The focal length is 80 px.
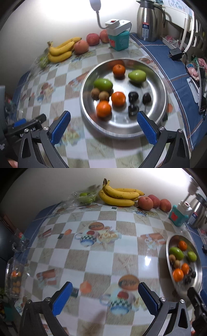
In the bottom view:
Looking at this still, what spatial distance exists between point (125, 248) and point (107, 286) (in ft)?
0.370

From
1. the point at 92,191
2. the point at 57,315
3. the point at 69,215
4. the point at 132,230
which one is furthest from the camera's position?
the point at 92,191

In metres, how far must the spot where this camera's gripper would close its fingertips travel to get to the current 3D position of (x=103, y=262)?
0.076

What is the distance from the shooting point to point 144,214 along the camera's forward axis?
26.6cm

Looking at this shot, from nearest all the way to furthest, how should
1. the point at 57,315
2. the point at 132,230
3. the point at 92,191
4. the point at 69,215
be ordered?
the point at 57,315
the point at 132,230
the point at 69,215
the point at 92,191

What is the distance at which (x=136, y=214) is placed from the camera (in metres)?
0.266

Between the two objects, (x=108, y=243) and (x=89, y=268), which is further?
(x=108, y=243)

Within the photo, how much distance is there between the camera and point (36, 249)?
24.6 centimetres

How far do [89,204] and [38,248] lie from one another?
0.312 m

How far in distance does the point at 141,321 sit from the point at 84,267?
20.2 centimetres

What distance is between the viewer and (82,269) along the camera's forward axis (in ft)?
0.654

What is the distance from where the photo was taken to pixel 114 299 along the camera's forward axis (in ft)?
0.539

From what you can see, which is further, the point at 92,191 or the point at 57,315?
the point at 92,191

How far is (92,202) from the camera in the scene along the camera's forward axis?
0.314 m

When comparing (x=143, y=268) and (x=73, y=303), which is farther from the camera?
(x=143, y=268)

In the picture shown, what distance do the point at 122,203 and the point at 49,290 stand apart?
422mm

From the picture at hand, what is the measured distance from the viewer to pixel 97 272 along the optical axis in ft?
0.634

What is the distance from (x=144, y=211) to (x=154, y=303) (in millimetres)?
359

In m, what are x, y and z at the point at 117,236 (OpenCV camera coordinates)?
(0.038, -0.069, 0.231)

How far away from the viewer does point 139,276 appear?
0.180 m

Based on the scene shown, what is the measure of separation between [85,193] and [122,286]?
0.497 meters

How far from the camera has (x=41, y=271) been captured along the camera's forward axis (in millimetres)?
205

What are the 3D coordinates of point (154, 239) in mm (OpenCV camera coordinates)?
(162, -62, 217)

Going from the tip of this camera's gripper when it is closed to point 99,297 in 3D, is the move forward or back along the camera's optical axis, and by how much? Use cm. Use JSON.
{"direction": "forward", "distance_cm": 3.8}

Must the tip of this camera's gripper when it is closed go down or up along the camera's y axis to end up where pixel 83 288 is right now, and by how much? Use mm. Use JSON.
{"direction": "down", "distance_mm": 37}

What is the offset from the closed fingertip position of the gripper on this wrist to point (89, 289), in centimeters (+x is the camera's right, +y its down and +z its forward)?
(-3.7, 3.7, 4.7)

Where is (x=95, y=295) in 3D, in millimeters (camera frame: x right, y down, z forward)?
(-22, 86, 170)
